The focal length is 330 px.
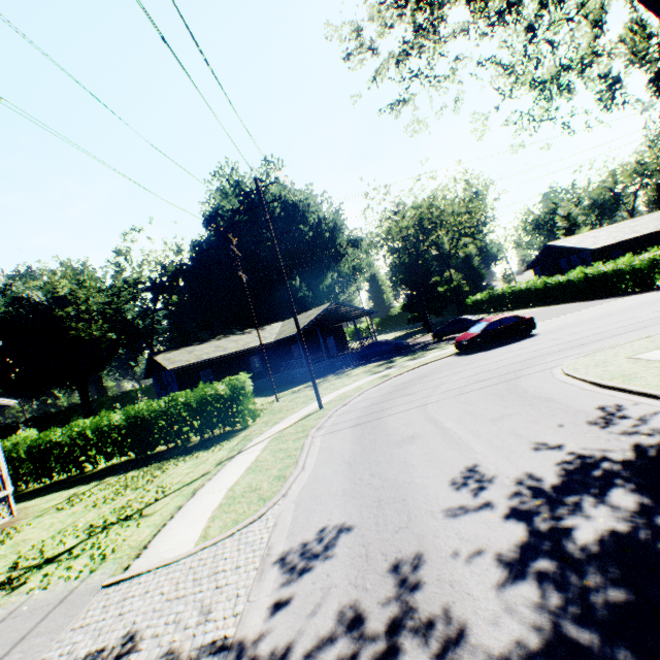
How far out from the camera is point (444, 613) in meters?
3.84

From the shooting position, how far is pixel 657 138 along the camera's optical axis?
6994cm

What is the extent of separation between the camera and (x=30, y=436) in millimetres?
18250

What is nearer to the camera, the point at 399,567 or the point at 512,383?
the point at 399,567

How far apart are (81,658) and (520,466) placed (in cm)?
772

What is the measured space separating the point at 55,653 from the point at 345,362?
94.5 feet

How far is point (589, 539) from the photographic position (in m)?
4.29

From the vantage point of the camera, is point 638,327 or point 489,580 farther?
point 638,327

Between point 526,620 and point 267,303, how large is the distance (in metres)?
45.3

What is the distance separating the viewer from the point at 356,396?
55.9 ft

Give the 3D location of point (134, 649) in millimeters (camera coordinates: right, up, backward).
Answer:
(-2706, -4420, -4570)

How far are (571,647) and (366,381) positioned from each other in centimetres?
1741

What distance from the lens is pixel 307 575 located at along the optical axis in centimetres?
507

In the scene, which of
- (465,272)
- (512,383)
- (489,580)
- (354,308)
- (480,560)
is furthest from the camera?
(465,272)

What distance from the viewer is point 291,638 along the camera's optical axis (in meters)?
4.07

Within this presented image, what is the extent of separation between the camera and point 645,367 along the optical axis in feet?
30.9

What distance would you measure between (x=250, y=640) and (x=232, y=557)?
6.76 ft

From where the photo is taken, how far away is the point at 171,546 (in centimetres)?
707

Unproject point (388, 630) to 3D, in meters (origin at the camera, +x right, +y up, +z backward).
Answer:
(0.67, -3.48, -3.82)

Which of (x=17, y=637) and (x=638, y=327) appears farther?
(x=638, y=327)

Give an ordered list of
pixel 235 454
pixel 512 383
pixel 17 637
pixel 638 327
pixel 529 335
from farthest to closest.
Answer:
pixel 529 335
pixel 638 327
pixel 235 454
pixel 512 383
pixel 17 637

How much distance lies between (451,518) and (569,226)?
78.4 meters

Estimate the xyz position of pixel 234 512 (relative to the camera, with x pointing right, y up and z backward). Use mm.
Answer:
(-2255, -4303, -7801)
